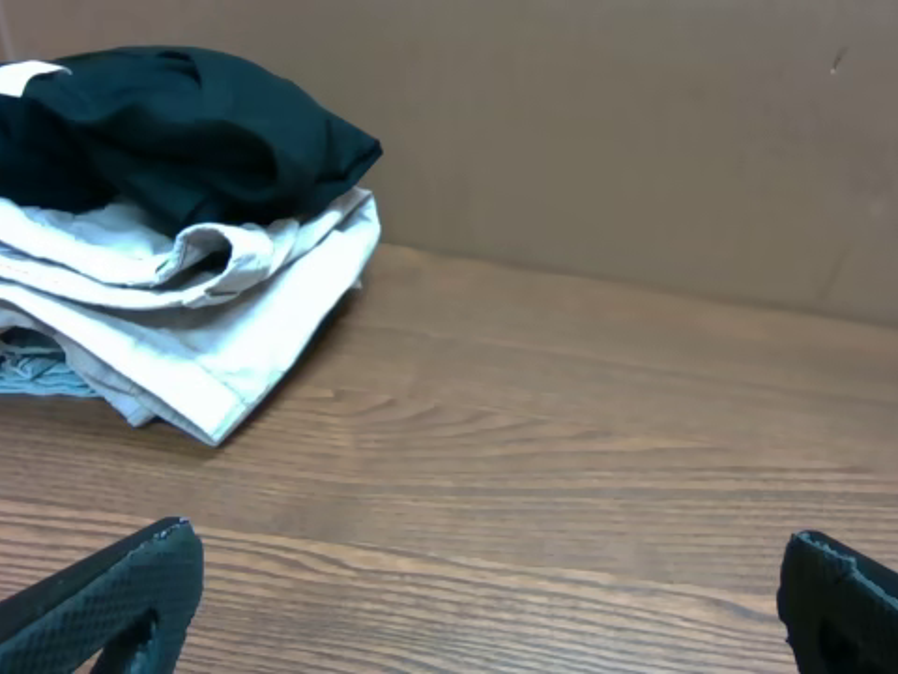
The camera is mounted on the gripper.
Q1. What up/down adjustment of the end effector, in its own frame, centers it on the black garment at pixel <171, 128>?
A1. up by 32 millimetres

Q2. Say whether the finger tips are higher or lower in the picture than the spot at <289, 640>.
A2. higher

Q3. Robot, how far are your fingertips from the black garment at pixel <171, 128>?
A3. 312 millimetres

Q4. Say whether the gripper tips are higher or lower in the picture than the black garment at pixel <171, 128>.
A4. lower

